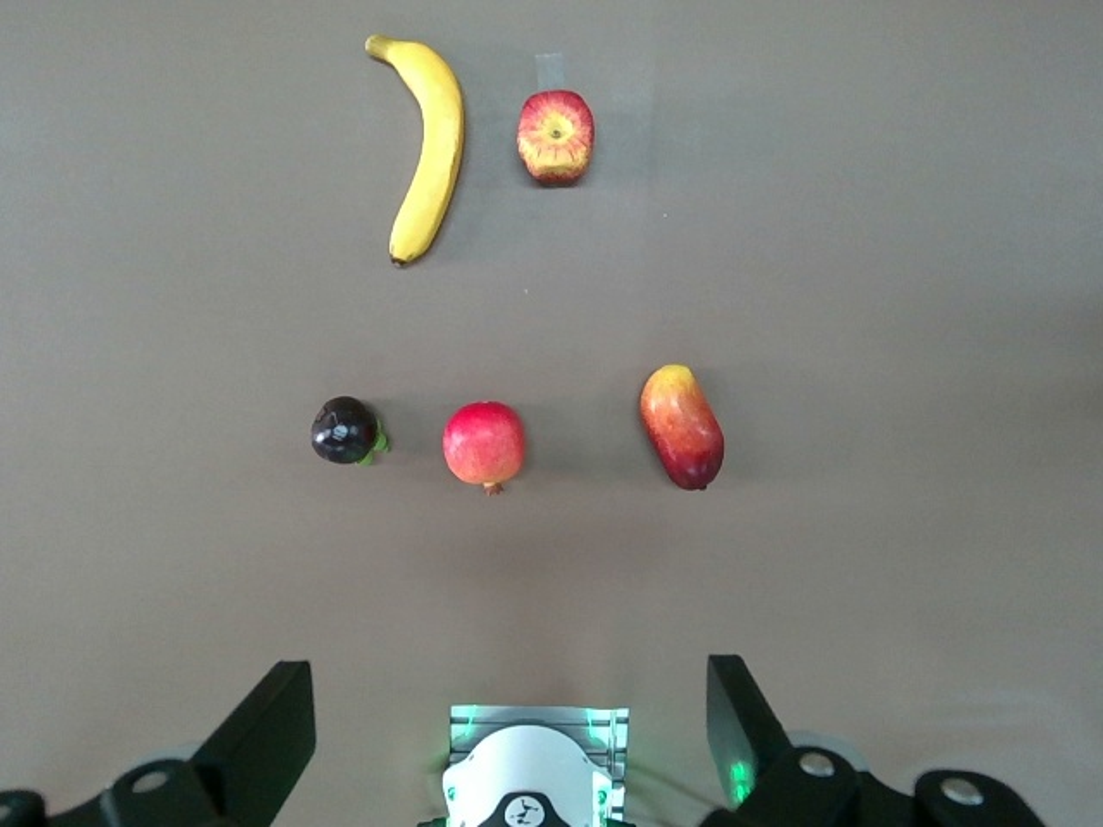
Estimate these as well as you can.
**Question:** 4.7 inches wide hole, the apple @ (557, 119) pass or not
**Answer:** Yep

